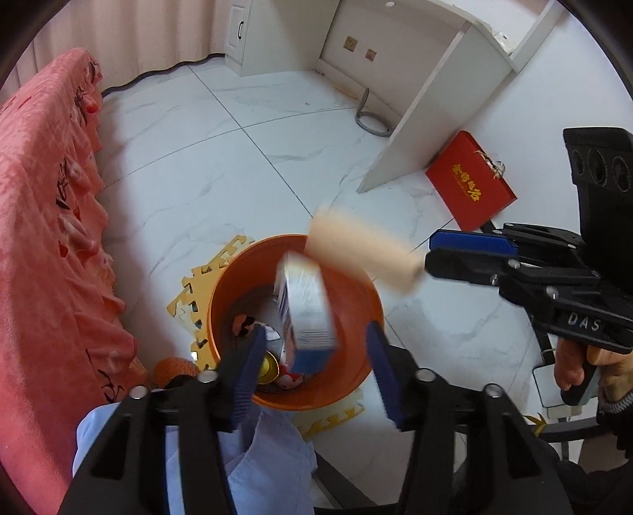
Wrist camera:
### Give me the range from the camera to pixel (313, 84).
Around 112.1 centimetres.

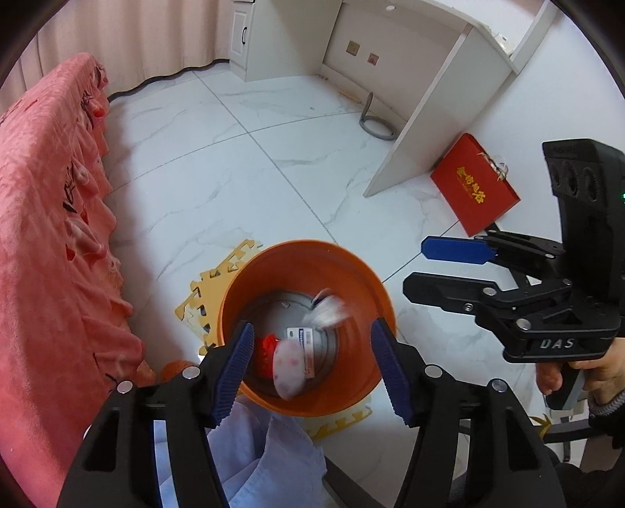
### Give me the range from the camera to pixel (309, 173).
Around 84.5 centimetres.

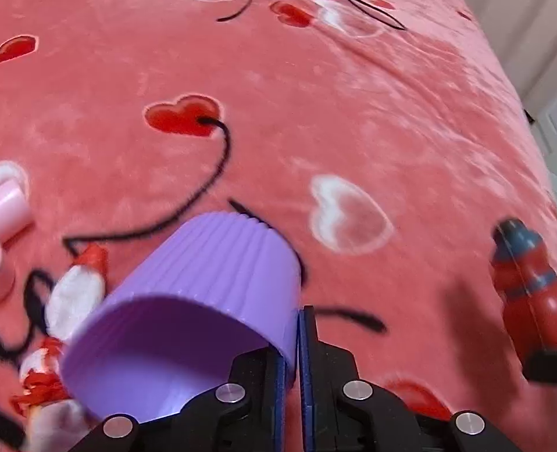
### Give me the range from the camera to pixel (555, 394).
Around 15.7 centimetres.

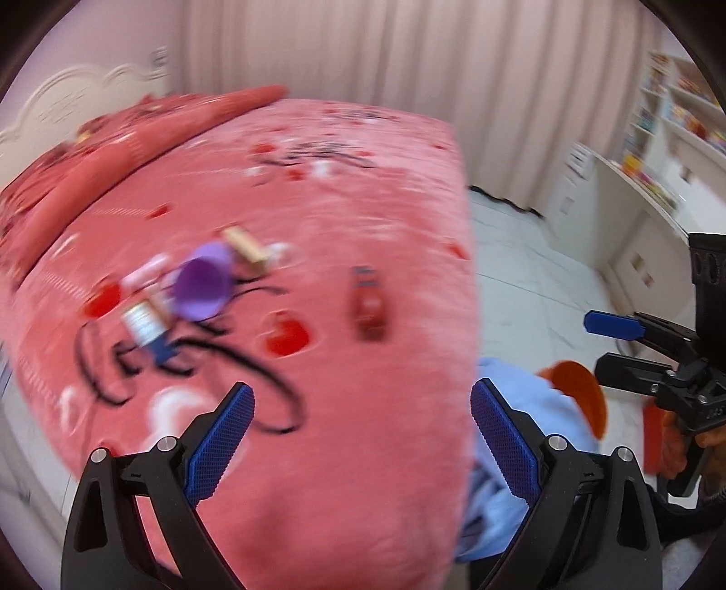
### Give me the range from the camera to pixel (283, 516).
Around 16.5 centimetres.

